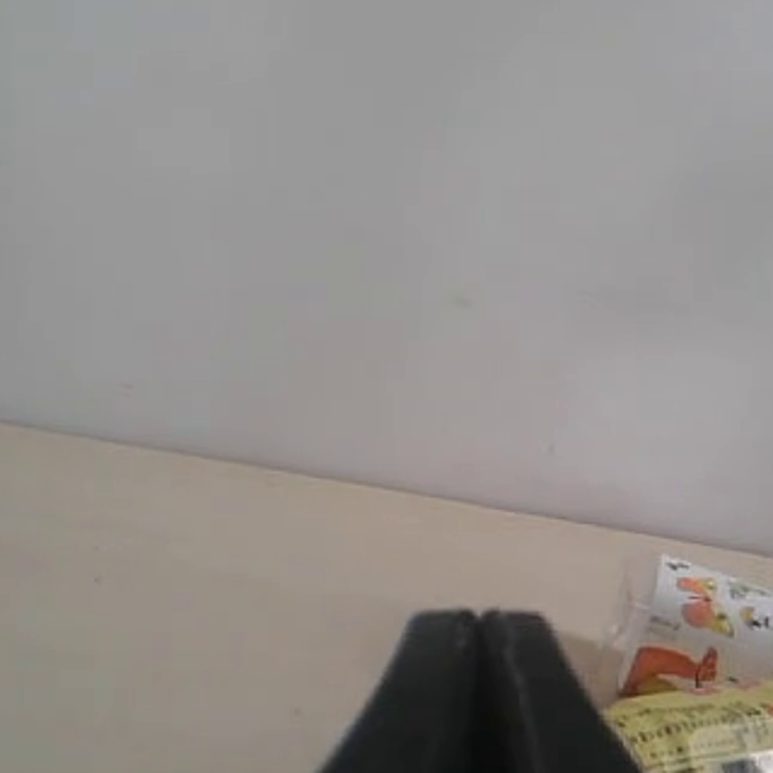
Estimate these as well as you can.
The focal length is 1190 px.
<question>Left or right of the claw is the yellow bottle at x=735, y=750?</question>
<answer>Hmm, right.</answer>
<question>Compute the distance along the gripper's forward axis from the finger tips to the yellow bottle at x=735, y=750. A rough figure will do.</question>
<answer>27 centimeters forward.</answer>
